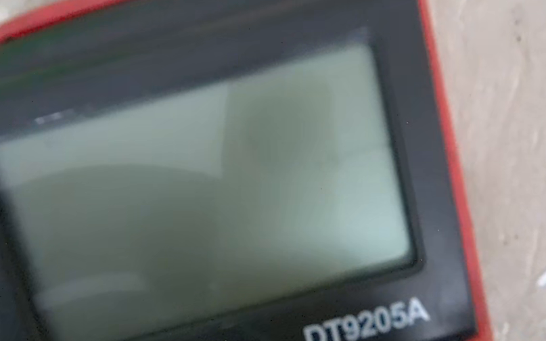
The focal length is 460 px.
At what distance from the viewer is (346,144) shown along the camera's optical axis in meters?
0.074

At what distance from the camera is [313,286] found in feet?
0.241

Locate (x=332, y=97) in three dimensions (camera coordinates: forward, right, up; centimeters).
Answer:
(7.4, 1.0, 1.1)

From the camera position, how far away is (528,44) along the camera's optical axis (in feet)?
0.335

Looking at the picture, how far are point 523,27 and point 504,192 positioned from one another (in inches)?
1.35

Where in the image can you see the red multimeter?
(216, 251)

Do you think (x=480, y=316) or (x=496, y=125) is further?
(x=496, y=125)

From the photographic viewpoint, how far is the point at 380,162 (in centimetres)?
7.4

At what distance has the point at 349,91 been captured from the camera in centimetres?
7.4

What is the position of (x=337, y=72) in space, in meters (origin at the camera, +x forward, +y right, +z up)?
(0.074, 0.010, 0.014)

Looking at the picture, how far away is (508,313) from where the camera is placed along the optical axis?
105 millimetres

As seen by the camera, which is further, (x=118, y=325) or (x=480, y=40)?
(x=480, y=40)

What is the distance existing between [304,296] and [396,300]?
0.050 feet

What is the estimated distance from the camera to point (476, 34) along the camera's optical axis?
10.2 centimetres

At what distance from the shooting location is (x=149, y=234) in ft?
0.240

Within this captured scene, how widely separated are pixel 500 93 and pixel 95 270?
0.298 ft
